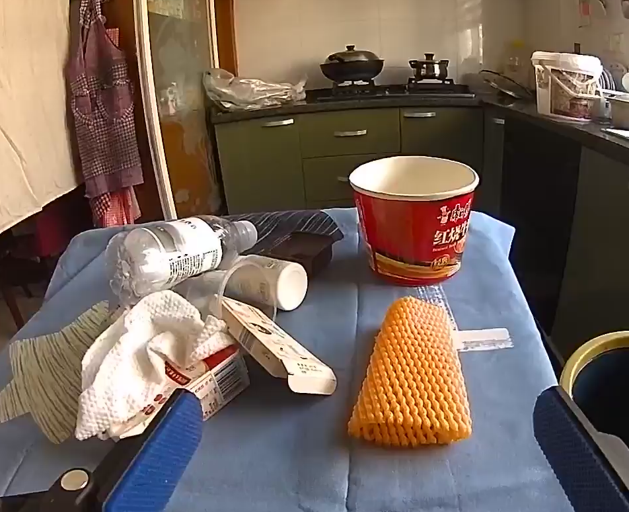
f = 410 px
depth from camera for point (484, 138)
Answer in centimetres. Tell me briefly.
Relative to the camera, point (484, 138) sits at a depth of 175.2 cm.
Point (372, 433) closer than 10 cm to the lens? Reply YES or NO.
NO
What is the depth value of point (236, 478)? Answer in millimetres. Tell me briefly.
The depth of point (236, 478) is 228 mm.
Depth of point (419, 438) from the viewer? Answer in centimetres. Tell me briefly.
From where the picture was taken, point (419, 438) is about 22.9 cm away.
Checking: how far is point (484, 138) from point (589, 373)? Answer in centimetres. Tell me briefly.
Between point (484, 138) and point (589, 373), the distance is 164.2 cm.
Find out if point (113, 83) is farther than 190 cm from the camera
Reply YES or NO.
NO
